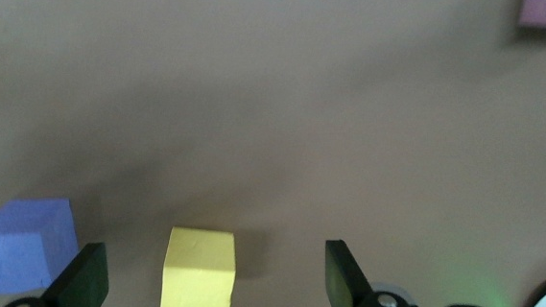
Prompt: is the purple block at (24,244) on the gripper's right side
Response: No

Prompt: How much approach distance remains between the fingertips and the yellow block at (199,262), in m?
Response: 0.152 m

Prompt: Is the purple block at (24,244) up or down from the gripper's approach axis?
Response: Down

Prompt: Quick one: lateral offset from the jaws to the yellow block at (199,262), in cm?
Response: Left 2.5 cm

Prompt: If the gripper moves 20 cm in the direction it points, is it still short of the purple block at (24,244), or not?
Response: No

